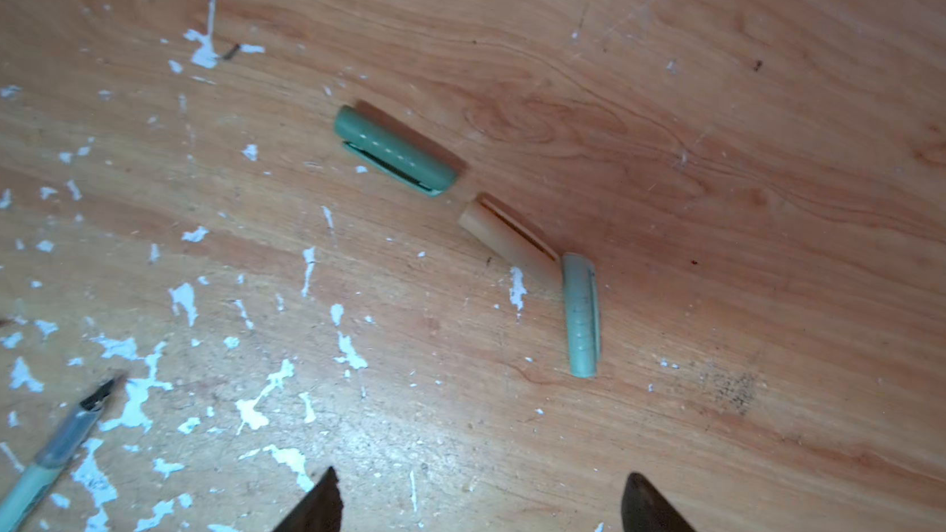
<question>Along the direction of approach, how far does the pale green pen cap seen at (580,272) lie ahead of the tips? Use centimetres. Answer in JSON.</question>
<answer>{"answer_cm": 10.8}</answer>
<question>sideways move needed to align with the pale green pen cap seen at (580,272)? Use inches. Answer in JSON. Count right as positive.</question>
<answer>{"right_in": 1.8}</answer>
